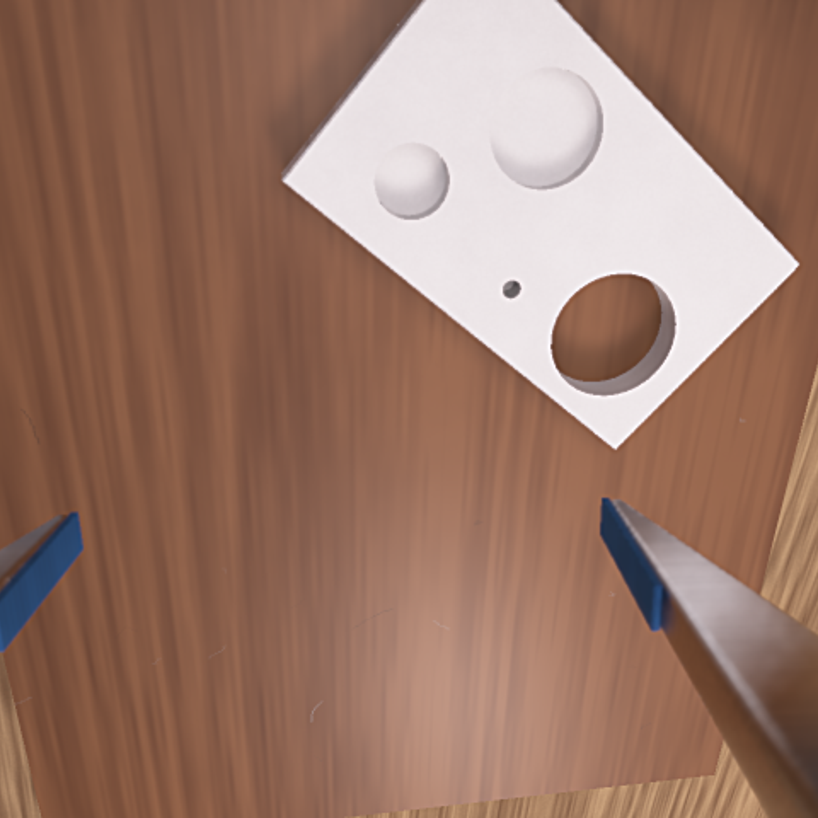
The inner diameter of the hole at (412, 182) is 0.018 m.
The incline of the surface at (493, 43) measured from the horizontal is 0°.
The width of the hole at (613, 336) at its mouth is 0.035 m.
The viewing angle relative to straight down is 27°.
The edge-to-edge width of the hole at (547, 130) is 0.028 m.
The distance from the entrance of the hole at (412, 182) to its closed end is 0.005 m.
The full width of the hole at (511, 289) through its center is 0.005 m.
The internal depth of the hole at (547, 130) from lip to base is 0.004 m.
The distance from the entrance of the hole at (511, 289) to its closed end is 0.007 m.
